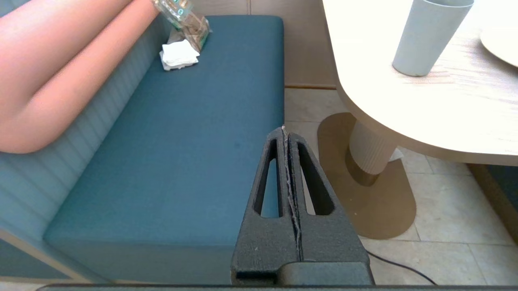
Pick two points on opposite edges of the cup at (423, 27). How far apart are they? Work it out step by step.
Actual size ~ 7.2 cm
Endpoints: (408, 17), (447, 43)
Size in pixels = sqrt((447 - 408)**2 + (43 - 17)**2) = 47 px
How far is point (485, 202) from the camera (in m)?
1.134
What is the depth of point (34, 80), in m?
0.498
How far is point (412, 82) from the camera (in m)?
0.426
